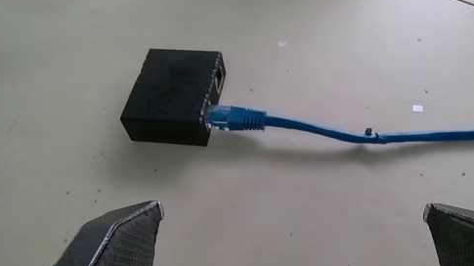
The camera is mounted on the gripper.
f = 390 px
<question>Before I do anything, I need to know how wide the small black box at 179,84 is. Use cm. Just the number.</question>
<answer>4.8</answer>
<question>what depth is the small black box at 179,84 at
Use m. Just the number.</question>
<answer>0.214</answer>
